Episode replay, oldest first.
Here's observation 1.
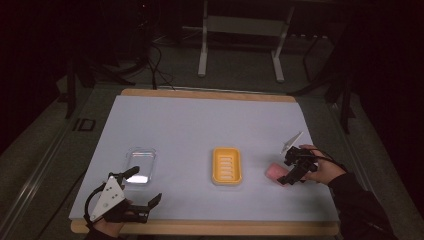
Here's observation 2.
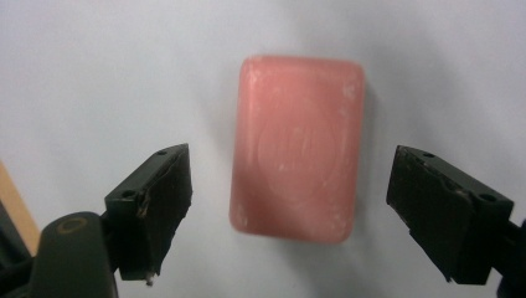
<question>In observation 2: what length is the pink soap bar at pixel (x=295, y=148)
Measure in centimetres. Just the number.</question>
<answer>7.6</answer>
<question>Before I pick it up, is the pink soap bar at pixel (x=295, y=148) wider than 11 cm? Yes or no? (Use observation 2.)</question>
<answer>no</answer>
